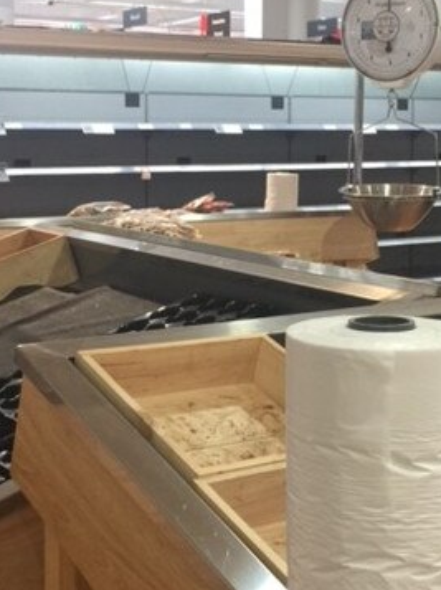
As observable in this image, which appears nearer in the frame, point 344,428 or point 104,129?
point 344,428

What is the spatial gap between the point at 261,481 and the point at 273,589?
256 millimetres

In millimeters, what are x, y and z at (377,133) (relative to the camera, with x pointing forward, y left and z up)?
(8414, -1238, 1278)

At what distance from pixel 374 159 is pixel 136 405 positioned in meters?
7.33

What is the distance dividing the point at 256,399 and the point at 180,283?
3.45 ft

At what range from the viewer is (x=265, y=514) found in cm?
121

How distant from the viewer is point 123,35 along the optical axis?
5816 mm

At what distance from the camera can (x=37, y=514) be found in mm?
1472

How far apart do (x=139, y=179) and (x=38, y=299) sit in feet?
15.0

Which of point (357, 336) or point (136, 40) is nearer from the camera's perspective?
point (357, 336)

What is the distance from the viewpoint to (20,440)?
4.63 feet

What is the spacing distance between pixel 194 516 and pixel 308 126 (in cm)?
711

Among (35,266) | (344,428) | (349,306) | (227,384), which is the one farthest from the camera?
(35,266)

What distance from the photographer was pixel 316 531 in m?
0.65

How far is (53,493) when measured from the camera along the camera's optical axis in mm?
1324

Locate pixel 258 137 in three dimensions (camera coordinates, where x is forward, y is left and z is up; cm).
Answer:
(794, -28, 117)

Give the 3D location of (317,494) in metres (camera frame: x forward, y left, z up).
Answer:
(0.65, -0.06, -0.12)

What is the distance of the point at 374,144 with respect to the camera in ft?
27.6

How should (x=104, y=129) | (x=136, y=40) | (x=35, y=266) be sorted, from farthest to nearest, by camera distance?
1. (x=104, y=129)
2. (x=136, y=40)
3. (x=35, y=266)

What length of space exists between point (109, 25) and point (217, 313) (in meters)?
18.8

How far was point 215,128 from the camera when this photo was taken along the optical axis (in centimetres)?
752

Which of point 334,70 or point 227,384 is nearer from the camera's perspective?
point 227,384

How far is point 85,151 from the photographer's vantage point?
7236mm
